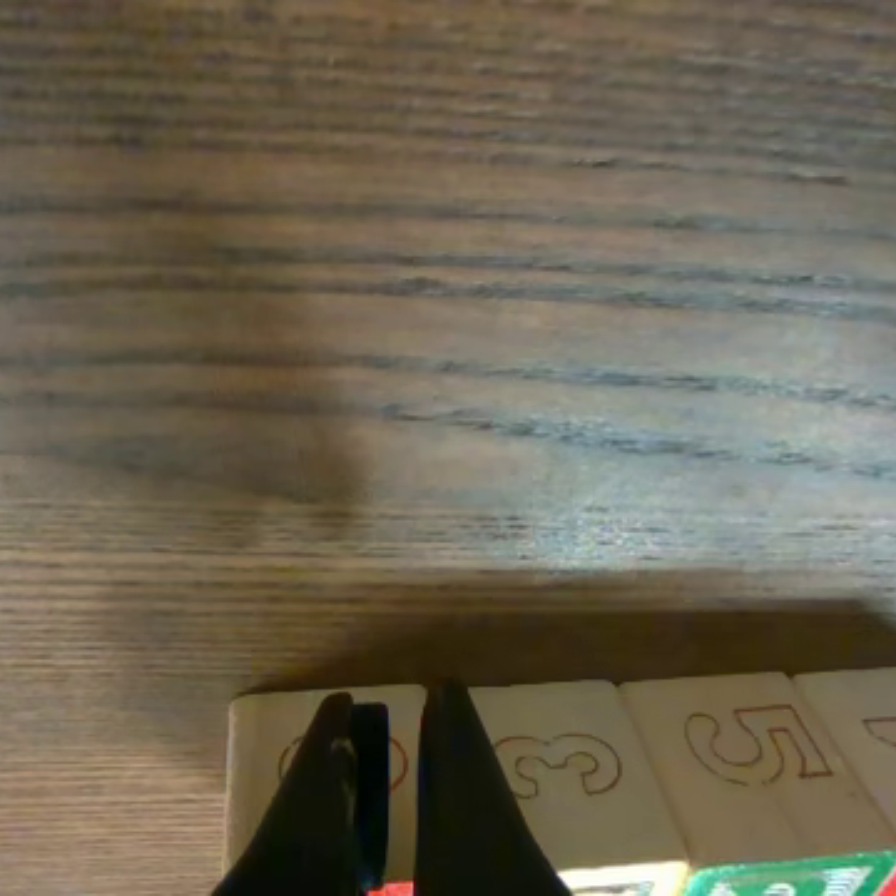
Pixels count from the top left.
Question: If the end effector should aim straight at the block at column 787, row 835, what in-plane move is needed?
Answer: 57 millimeters to the right and 22 millimeters down.

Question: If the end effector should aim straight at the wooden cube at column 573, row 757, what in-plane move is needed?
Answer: 30 millimeters to the right and 18 millimeters down.

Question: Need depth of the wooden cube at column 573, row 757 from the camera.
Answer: 116 millimeters.

